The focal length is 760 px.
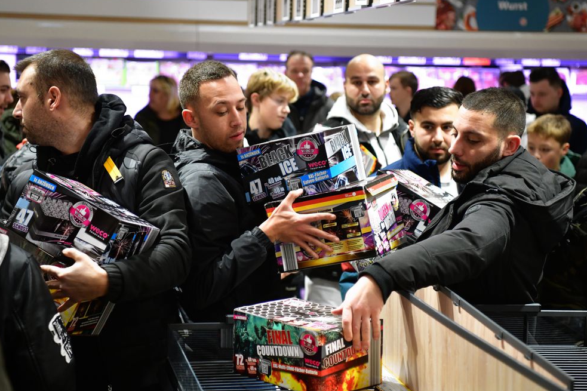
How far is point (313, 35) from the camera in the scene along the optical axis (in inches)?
312

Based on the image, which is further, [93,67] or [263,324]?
[93,67]

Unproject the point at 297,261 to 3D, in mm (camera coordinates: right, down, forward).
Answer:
(12, 218, 2503)

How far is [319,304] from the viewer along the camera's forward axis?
2.22 meters

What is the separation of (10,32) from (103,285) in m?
5.92

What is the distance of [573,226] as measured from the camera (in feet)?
9.57

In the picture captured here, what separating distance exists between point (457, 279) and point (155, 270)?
893mm

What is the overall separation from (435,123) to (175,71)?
511 centimetres

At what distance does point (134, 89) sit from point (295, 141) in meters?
6.11

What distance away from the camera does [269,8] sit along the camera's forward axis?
611 centimetres

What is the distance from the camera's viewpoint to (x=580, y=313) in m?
2.25

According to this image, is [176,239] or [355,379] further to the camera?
[176,239]

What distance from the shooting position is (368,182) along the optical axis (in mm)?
2476

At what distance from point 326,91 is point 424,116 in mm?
3987

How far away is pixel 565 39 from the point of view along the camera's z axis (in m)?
8.43

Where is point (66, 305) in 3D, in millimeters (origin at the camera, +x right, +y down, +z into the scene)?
(-657, 318, 2191)

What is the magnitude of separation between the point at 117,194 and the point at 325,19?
582 centimetres

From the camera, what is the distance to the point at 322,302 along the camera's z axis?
428 cm

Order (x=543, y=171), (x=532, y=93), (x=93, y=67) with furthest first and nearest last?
(x=93, y=67) → (x=532, y=93) → (x=543, y=171)

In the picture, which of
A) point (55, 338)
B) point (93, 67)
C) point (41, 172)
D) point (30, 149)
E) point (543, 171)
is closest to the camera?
point (55, 338)

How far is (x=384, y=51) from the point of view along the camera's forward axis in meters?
8.16

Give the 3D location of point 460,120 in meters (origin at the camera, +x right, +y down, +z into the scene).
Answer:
(0.60, -0.27, 2.75)

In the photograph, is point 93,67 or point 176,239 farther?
point 93,67
